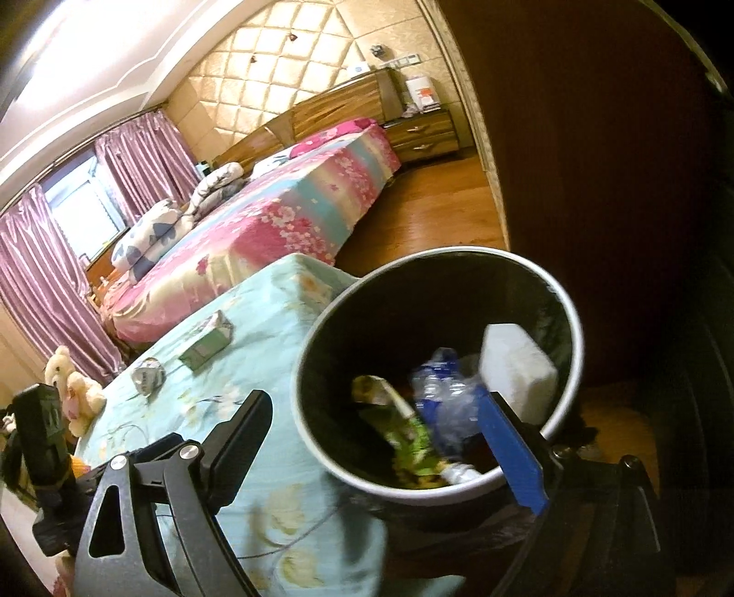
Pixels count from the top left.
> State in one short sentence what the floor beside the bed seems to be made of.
The floor seems to be made of wood.
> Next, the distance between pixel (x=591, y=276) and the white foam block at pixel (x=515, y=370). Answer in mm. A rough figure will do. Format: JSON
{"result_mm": 260}
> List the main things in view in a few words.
Bed, curtains, window, trash bin, nightstand, stuffed toy, gripper
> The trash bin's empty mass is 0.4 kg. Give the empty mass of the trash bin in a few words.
0.4 kg
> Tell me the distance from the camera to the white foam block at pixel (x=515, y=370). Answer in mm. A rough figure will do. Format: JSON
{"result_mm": 153}
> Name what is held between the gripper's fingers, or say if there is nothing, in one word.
Nothing
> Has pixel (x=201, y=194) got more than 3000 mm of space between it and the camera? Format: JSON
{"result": false}
